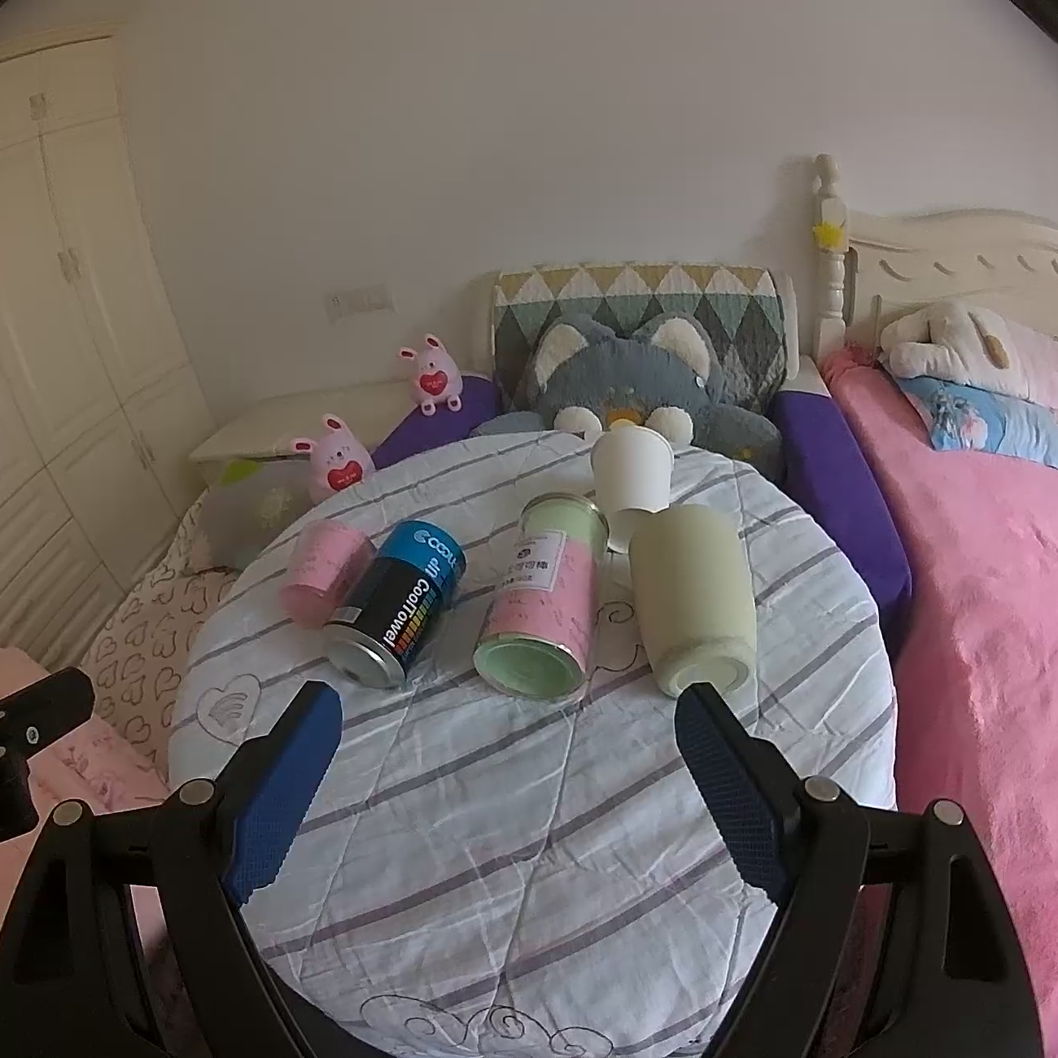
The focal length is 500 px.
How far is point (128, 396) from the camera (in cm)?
147.6
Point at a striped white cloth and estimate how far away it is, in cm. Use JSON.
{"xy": [509, 876], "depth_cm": 22.1}
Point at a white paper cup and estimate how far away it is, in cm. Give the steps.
Pixel: (631, 456)
Opposite edges: (594, 483), (670, 492)
Size in pixels = √((670 - 594)² + (492 - 483)²) = 77 px
Actual size ≈ 6.0 cm
Distance from the camera = focal length · actual size / size in pixels = 500 · 6.0 / 77 = 39.0 cm
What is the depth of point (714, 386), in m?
0.91
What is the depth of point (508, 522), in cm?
45.0
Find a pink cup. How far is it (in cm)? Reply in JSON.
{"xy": [329, 556], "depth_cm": 37.2}
